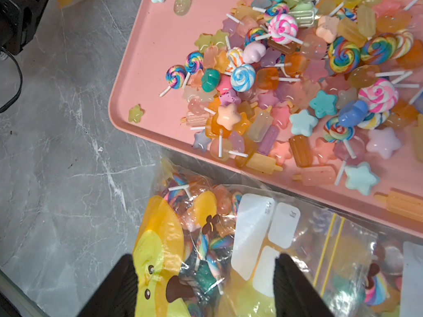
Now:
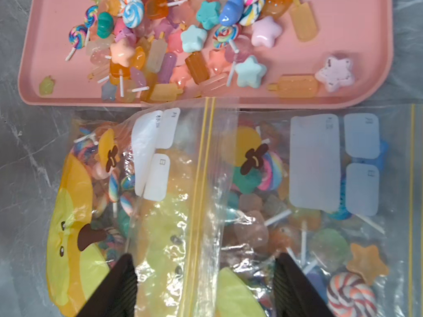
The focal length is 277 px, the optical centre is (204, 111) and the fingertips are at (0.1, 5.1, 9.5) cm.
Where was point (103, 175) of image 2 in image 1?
[192, 229]
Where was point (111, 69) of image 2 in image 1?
[209, 124]
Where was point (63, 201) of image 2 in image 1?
[152, 244]
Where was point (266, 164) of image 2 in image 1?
[374, 284]
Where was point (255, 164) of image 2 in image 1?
[366, 284]
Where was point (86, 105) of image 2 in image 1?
[176, 150]
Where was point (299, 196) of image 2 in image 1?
out of view
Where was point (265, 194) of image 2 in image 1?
[363, 307]
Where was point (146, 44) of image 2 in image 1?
[249, 110]
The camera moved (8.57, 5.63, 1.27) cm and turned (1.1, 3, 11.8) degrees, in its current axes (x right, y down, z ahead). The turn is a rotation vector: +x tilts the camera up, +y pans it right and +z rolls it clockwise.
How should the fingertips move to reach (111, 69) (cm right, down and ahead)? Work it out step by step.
Match in image 1: (209, 124)
Lens distortion: small
Corrected for the turn = (209, 124) rotated by (-1.1, -3, -11.8) degrees = (198, 129)
Parallax in x = 198 - 111 = 87 px
Pixels from centre = 198 - 204 = -6 px
Depth = (focal length * move right - pixels from centre * move ahead) / parallax = (277 * 8.57 - (-6) * 1.27) / 87 = (2373.89 - (-7.62)) / 87 = 2381.51 / 87 = 27.4 cm
Right of the camera ~ -9.2 cm
Down from the camera ~ -3.8 cm
From the fingertips = (right, down, depth) - fingertips = (-9.2, -3.8, 27.4) - (0.1, 5.1, 9.5) = (-9.3, -8.9, 17.9) cm
Between the fingers? no
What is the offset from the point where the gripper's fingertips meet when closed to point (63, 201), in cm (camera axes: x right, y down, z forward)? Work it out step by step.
Match in image 1: (152, 244)
Lens distortion: small
Corrected for the turn = (152, 244) rotated by (-1.1, -3, -11.8) degrees = (166, 261)
Parallax in x = 166 - 63 = 103 px
Pixels from centre = 166 - 204 = -38 px
Depth = (focal length * move right - pixels from centre * move ahead) / parallax = (277 * 8.57 - (-38) * 1.27) / 103 = (2373.89 - (-48.26)) / 103 = 2422.15 / 103 = 23.5 cm
Right of the camera ~ -12.0 cm
Down from the camera ~ 7.2 cm
From the fingertips = (right, down, depth) - fingertips = (-12.0, 7.2, 23.5) - (0.1, 5.1, 9.5) = (-12.1, 2.1, 14.0) cm
Between the fingers? no
